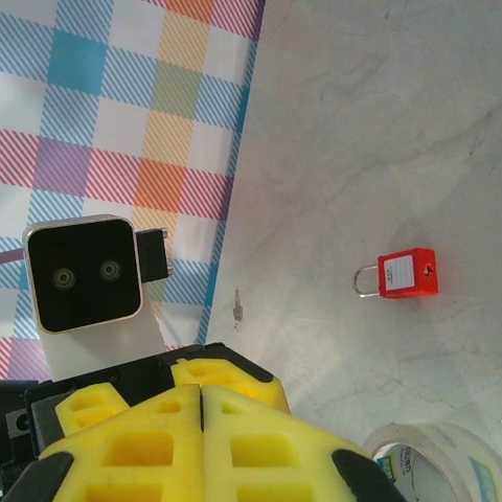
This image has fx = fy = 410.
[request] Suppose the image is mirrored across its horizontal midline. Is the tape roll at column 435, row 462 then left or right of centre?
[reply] right
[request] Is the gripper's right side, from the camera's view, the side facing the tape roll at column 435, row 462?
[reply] yes
